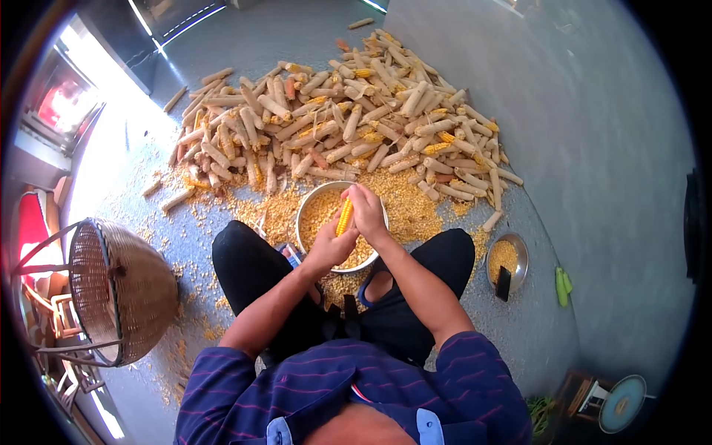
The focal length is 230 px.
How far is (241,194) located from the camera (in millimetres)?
836

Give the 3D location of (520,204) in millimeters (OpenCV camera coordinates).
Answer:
(911, -109, 1006)

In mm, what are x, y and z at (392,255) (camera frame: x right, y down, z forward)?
(72, 58, 426)

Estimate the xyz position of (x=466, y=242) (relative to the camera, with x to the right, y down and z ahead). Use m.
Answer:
(0.242, 0.038, 0.450)

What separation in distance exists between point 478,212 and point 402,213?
0.395m

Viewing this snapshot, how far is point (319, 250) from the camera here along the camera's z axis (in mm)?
415

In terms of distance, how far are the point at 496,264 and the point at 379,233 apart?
800 mm

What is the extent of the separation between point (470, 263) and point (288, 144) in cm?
72.4

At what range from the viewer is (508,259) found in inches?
36.01

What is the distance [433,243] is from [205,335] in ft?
3.088

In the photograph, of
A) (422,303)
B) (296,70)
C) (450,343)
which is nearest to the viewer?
(450,343)

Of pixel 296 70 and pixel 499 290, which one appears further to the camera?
pixel 499 290

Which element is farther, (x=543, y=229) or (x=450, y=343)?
(x=543, y=229)

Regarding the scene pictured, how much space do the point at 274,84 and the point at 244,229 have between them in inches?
25.46

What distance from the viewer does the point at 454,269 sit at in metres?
0.441

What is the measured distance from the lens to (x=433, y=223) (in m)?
0.899

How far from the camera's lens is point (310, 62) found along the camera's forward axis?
952mm

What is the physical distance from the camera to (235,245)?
0.395 meters

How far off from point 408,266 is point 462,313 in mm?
135

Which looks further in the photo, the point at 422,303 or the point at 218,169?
the point at 218,169

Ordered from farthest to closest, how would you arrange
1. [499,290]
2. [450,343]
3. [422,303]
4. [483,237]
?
1. [483,237]
2. [499,290]
3. [422,303]
4. [450,343]

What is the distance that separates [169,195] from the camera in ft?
2.625

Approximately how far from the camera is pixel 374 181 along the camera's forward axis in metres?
0.896
